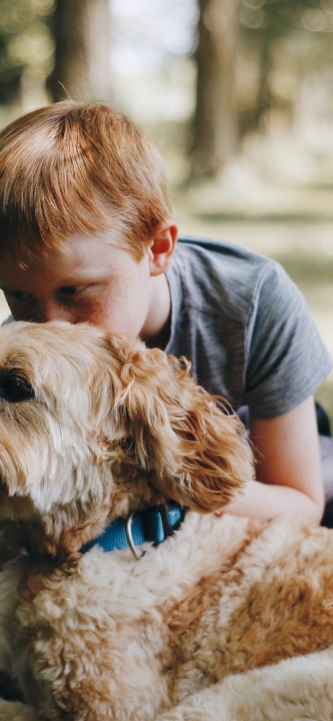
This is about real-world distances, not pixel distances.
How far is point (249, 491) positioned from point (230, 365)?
0.48m

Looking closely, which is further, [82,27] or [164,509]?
[82,27]

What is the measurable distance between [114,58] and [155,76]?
8366mm

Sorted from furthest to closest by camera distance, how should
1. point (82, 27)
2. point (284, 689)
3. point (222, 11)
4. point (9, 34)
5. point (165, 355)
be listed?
point (9, 34), point (222, 11), point (82, 27), point (165, 355), point (284, 689)

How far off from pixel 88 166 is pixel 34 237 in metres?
0.27

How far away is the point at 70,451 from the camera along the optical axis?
244 centimetres

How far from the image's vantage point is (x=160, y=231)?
2.78 meters

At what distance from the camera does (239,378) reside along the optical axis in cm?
311

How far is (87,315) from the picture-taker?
2.68 m

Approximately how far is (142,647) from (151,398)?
651 mm

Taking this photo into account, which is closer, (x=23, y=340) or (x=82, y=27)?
(x=23, y=340)

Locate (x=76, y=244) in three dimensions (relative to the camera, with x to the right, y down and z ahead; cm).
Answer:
(-24, -31, 258)

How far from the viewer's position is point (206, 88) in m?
19.7

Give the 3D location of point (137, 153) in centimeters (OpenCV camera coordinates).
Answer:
(-8, -59, 273)

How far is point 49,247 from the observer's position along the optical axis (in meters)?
2.56

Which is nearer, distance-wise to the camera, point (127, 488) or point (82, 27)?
point (127, 488)

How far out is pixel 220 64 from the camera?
19409 mm

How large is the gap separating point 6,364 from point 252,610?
2.93ft

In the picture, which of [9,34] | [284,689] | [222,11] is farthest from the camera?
[9,34]

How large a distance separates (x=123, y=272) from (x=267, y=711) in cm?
120

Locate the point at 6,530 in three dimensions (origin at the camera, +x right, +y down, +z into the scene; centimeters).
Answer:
(-44, 46, 260)

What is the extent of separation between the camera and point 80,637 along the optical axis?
2.44 metres

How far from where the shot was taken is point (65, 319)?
8.79 ft
